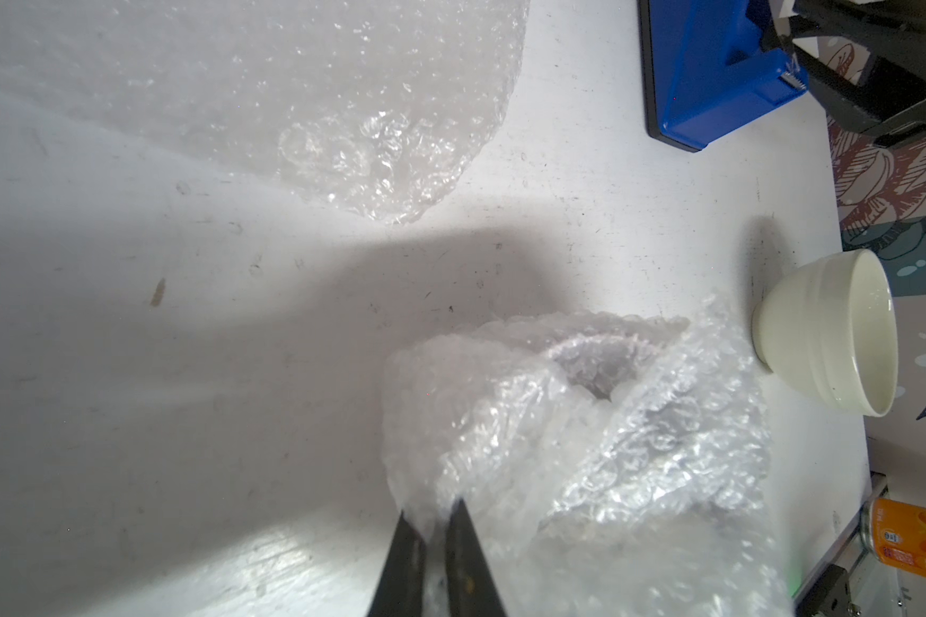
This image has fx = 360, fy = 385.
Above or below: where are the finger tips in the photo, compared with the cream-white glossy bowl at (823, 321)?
Below.
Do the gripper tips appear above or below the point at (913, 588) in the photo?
Above.
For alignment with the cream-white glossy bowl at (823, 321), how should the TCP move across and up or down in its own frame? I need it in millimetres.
274 right / 30 down
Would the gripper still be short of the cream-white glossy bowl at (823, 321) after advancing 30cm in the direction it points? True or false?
False.
